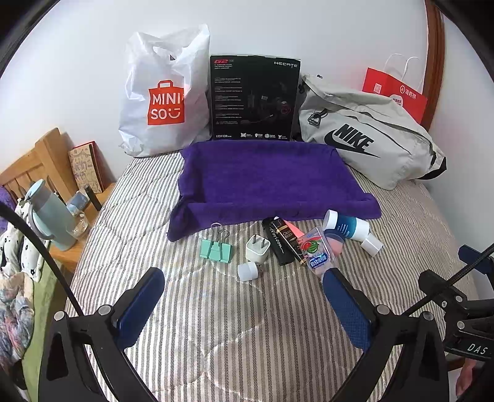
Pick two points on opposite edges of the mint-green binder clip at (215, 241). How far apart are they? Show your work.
Actual span ≈ 3.9 cm
Edges: (202, 239), (229, 244)
Span in the image = √((229 - 202)² + (244 - 239)²) = 27 px
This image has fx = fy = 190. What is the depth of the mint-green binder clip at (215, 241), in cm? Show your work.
Depth = focal length · actual span / span in the image = 190 · 3.9 / 27 = 27.4 cm
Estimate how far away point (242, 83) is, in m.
0.364
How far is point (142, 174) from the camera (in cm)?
38.9
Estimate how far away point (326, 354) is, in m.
0.166
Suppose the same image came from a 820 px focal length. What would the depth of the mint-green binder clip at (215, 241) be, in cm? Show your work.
Depth = focal length · actual span / span in the image = 820 · 3.9 / 27 = 118.4 cm
